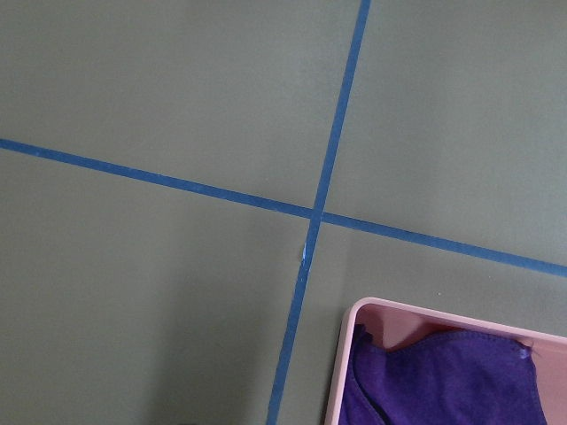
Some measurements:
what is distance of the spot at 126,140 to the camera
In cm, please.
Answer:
41.7cm
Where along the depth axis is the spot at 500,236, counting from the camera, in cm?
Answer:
39.5cm
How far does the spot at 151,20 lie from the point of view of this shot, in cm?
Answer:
44.1cm
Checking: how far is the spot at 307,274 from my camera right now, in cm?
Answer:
38.9cm
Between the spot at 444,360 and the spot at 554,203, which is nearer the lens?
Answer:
The spot at 444,360
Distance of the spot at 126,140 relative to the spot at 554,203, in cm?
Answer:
43.0cm
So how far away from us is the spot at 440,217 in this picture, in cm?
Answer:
39.8cm
